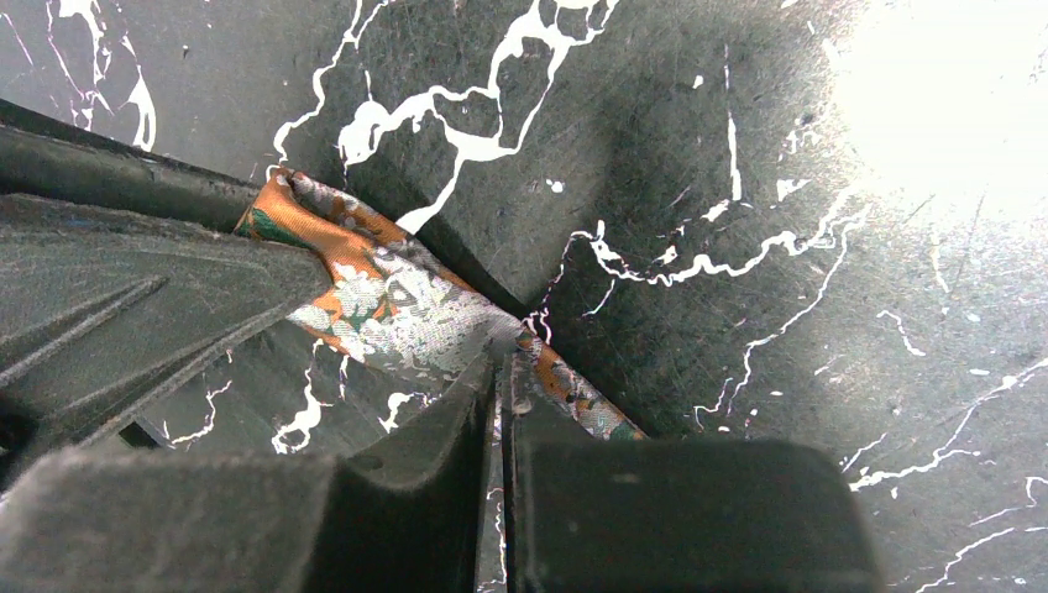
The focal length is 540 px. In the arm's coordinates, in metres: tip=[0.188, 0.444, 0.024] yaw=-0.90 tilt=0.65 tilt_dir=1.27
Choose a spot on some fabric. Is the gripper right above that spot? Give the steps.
Fabric: at (398, 315)
Going straight down, the gripper lands at: (508, 354)
Gap right in the picture ≈ -0.023 m
Gap up in the picture ≈ 0.016 m
Picture right, in the arm's axes = (cos(yaw), sin(yaw)) = (cos(-0.90), sin(-0.90)) = (0.622, -0.783)
Picture up, in the arm's axes = (-sin(yaw), cos(yaw)) = (0.783, 0.622)
Move = gap right × picture right + gap up × picture up = -0.023 × (0.622, -0.783) + 0.016 × (0.783, 0.622) = (-0.002, 0.028) m
New position = tip + move = (0.188, 0.444) + (-0.002, 0.028) = (0.186, 0.472) m
Distance to move = √((-0.002)² + 0.028²) = 0.028 m
Lined up (within 0.02 m)? 0.028 ≥ 0.02, so no
